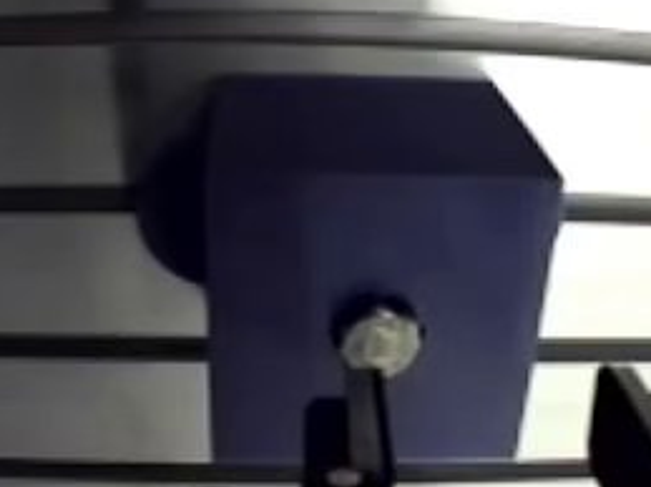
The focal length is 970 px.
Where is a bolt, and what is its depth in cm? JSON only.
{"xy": [383, 337], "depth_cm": 20.6}
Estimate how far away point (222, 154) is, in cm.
20.1
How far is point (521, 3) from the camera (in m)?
0.244
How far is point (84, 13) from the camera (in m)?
0.247
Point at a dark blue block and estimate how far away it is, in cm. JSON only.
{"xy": [383, 184], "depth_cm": 19.5}
